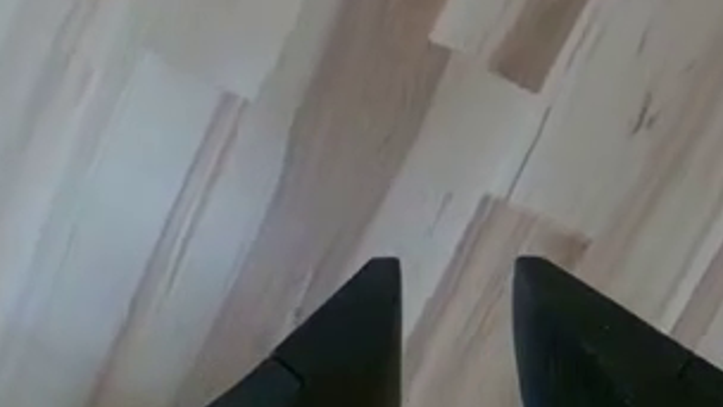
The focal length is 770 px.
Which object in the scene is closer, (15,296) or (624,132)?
(624,132)

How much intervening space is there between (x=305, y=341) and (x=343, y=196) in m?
0.206

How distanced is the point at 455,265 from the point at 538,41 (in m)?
0.087

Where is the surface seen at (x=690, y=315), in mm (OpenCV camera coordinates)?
(125, 42, 289)

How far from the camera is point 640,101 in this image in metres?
0.270

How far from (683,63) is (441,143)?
91 millimetres

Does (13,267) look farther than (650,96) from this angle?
Yes

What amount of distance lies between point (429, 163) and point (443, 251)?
0.034m

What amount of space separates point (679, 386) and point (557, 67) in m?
0.214

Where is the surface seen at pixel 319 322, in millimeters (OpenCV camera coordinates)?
(-4, 12, 83)

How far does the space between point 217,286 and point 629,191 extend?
0.513 feet

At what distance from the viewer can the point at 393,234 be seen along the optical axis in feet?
0.938

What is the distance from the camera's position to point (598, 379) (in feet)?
0.239

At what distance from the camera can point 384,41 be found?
269 mm

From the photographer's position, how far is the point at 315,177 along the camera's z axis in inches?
11.09

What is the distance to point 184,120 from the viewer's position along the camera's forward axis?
0.279 m

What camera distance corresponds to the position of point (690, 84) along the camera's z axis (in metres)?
0.268

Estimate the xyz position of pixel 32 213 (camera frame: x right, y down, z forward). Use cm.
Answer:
(-12.1, 0.3, 28.9)

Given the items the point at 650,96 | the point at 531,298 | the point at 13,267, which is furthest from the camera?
the point at 13,267

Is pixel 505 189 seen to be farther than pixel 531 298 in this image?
Yes

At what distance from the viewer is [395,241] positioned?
0.286 m

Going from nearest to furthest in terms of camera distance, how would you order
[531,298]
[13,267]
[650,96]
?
1. [531,298]
2. [650,96]
3. [13,267]

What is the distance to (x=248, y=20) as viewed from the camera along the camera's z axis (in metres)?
0.269
